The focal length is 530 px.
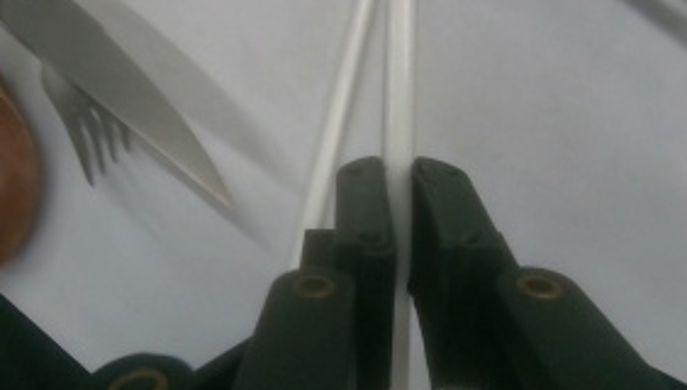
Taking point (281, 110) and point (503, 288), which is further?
point (281, 110)

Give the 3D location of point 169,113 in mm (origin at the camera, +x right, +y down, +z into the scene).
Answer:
(-54, -25, 162)

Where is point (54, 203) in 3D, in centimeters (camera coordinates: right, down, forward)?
(-10.3, 0.3, 19.0)

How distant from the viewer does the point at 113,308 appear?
0.188 m

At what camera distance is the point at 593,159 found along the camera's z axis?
0.575 feet

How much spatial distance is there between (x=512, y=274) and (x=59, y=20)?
168mm

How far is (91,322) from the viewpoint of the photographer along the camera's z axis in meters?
0.189

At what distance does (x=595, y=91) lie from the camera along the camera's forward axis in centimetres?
17.5

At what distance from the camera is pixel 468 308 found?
7.5cm

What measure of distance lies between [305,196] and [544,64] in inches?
3.66

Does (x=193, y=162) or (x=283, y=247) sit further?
(x=283, y=247)

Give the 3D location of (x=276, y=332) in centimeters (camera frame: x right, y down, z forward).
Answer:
(-0.8, 1.6, 6.1)

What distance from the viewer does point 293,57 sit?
7.22 inches

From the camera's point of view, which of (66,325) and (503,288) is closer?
(503,288)

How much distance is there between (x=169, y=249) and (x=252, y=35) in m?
0.081

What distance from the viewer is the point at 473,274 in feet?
0.242

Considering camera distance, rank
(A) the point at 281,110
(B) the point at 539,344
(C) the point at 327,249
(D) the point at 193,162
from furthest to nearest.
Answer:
(A) the point at 281,110, (D) the point at 193,162, (C) the point at 327,249, (B) the point at 539,344

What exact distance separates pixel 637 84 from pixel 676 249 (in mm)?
56

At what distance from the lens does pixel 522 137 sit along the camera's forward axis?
0.177 metres

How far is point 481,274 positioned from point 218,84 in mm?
138

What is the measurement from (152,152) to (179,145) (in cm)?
3.0

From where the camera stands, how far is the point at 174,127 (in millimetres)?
162

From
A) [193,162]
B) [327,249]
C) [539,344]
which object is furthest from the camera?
[193,162]
